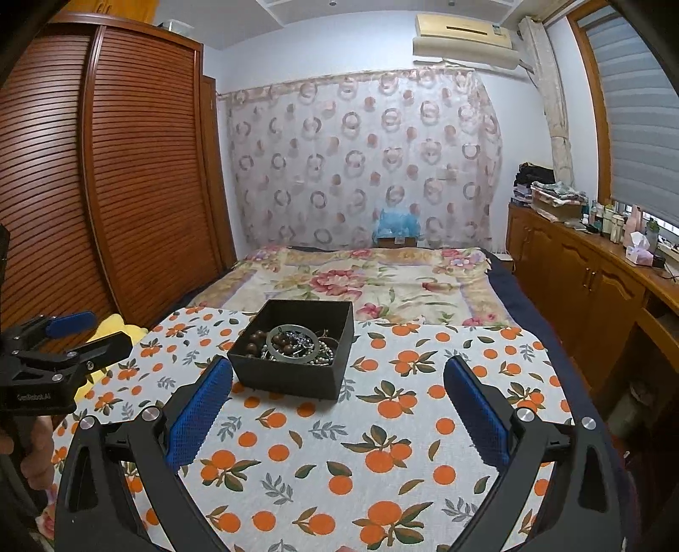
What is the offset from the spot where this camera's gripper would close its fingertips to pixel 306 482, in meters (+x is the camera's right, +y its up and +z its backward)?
(-0.030, -0.142, -0.059)

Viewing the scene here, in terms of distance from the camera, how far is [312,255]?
1.520 metres

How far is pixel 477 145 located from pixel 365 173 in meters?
0.955

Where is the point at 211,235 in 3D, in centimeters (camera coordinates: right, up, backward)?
(-70.4, 28.4, -131.3)

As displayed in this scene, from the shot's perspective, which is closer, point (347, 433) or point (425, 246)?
point (347, 433)

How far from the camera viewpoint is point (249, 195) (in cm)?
218.1

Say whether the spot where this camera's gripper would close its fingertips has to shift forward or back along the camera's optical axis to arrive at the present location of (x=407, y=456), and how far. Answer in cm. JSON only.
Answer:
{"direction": "forward", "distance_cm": 7.5}

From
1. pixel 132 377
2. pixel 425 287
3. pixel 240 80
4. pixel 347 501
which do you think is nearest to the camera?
pixel 347 501

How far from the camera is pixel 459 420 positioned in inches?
9.00

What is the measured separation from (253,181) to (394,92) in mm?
1424

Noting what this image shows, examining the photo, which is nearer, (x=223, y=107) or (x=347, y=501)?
(x=347, y=501)

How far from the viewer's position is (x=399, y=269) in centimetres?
127.9

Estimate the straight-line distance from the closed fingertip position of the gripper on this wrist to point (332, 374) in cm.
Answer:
13.6

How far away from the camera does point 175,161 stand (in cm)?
96.7

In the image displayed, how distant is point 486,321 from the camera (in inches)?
32.02

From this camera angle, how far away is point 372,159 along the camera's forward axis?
189.2cm

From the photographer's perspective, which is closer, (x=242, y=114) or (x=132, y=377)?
(x=132, y=377)

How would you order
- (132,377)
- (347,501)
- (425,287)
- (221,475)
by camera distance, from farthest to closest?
(425,287) > (132,377) > (221,475) > (347,501)

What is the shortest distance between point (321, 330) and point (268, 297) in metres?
0.798

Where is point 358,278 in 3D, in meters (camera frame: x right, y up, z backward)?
(0.095, 0.039, -1.232)

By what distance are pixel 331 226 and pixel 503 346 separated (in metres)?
1.985

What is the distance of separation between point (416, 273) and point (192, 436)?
123.9 cm

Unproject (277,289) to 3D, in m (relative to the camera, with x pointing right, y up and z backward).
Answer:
(-0.283, -0.013, -1.198)

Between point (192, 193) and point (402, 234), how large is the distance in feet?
4.956

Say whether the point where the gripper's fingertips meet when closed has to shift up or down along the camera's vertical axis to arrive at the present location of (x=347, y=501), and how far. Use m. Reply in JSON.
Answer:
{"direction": "down", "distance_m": 0.148}

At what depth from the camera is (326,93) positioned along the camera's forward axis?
169.2cm

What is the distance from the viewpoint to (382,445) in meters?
0.219
